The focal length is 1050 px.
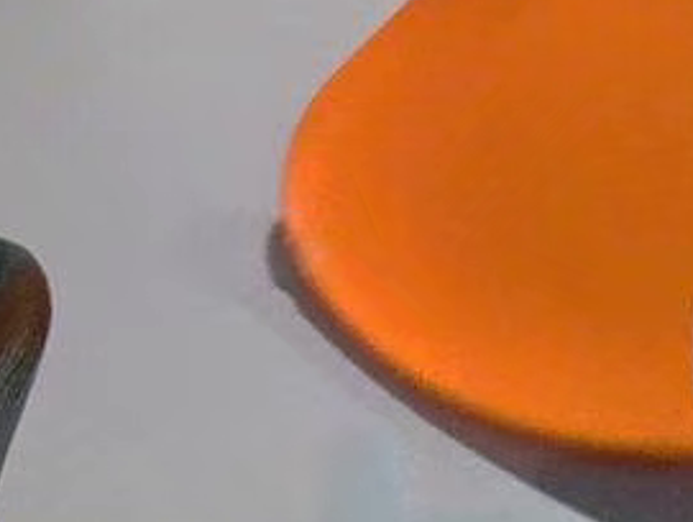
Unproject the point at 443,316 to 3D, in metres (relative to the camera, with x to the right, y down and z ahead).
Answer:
(0.028, 0.016, 0.306)

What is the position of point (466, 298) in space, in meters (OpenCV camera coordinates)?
(0.035, 0.011, 0.310)

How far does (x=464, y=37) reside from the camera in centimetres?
38.5

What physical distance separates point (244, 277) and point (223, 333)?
28mm

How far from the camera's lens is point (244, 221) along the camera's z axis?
36.8 cm

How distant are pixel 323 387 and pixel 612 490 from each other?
3.21 inches

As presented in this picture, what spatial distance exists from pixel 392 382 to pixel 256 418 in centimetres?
3.8

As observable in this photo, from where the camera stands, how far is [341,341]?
0.305 metres

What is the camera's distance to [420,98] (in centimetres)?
37.7

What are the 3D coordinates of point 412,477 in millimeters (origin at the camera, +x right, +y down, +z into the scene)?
(16, 53, 261)

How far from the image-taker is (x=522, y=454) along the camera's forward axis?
0.863 feet

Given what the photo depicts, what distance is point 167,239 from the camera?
0.366 metres

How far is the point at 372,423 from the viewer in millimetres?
278

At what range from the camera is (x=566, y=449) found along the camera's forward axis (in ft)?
0.861

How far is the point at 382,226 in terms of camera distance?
34.3 cm
